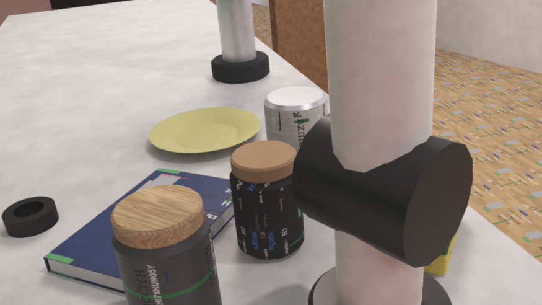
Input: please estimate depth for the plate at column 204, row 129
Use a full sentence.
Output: In this image, the depth of the plate at column 204, row 129 is roughly 0.784 m.
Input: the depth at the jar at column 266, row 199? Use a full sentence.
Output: The jar at column 266, row 199 sits 0.465 m from the camera.
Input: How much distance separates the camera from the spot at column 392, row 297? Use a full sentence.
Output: From the look of it, the spot at column 392, row 297 is 0.353 m from the camera.
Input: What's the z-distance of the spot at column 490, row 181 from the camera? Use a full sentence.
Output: Measured from the camera, the spot at column 490, row 181 is 1.834 m away.
